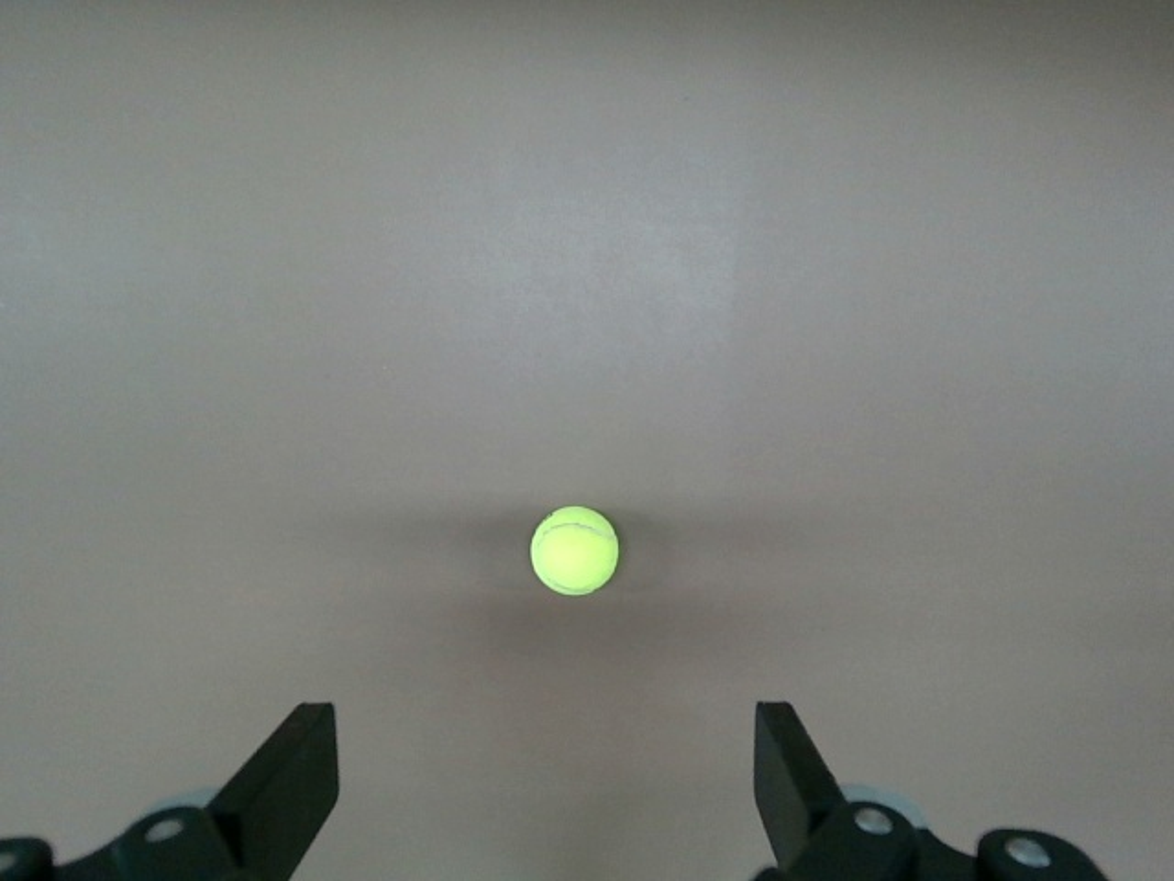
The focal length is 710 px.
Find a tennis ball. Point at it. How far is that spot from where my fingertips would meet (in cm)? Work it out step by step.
Where the fingertips would meet: pixel (548, 717), depth ≈ 16.4 cm
Tennis ball: pixel (576, 546), depth ≈ 49.4 cm
Ahead = object depth - fingertip depth = 49.4 - 16.4 = 33.0 cm
Right of the fingertips ≈ -0.1 cm
Down from the fingertips ≈ 0.5 cm
Total distance = √(ahead² + right² + down²) = √(33.0² + (-0.1)² + 0.5²) = 33.0 cm
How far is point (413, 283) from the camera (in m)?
0.536
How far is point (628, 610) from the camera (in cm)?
57.1
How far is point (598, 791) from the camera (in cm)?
59.3
